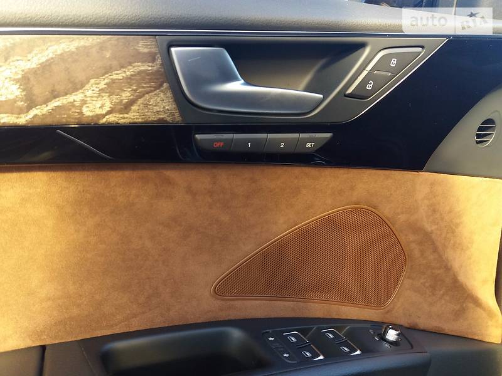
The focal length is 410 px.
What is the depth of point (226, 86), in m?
0.319
